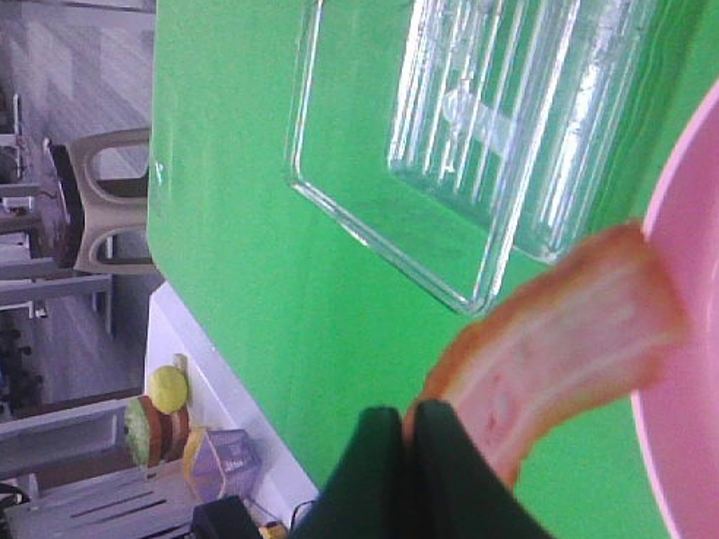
Which one is closer to the lens, the surface at (88, 295) or the surface at (285, 431), in this image?
Answer: Looks like the surface at (285, 431).
What's the range from the camera to the surface at (528, 92), in mm?
Answer: Approximately 267 mm.
Please tell me the depth of the surface at (50, 117) as seen from the camera. Give it in mm.
Answer: Roughly 3088 mm from the viewpoint.
The surface at (591, 440) — depth, in mm?
Answer: 260 mm or so.
The surface at (331, 184) — depth, in mm?
Answer: I'd say 314 mm.
Roughly how far is the surface at (181, 285) from the surface at (331, 184) in the actual scene, in mm?
Answer: Looks like 303 mm.
